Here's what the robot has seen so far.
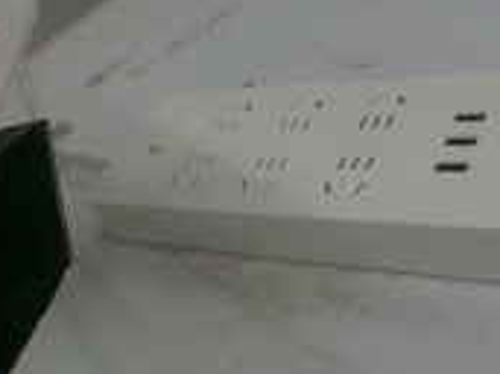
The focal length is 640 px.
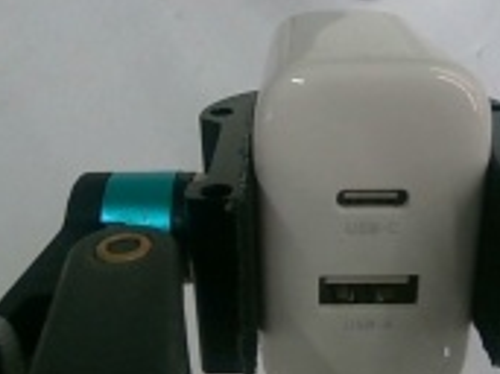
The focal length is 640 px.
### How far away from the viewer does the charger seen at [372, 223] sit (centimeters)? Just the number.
9.3

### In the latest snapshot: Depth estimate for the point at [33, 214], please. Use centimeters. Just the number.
21.1

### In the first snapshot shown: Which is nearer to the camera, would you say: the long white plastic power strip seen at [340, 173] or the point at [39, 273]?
point at [39, 273]

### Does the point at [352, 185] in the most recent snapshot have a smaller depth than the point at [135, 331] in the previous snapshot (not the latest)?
yes

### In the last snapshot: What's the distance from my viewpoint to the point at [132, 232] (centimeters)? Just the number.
8.1

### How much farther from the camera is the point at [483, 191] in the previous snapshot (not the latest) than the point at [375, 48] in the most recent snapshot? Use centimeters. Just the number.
12.1

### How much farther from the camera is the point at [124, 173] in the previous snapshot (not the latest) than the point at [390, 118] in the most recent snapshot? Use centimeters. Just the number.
23.9

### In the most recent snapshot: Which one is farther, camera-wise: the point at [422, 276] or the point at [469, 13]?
point at [469, 13]

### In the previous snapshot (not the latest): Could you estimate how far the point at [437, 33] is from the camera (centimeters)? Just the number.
35.4

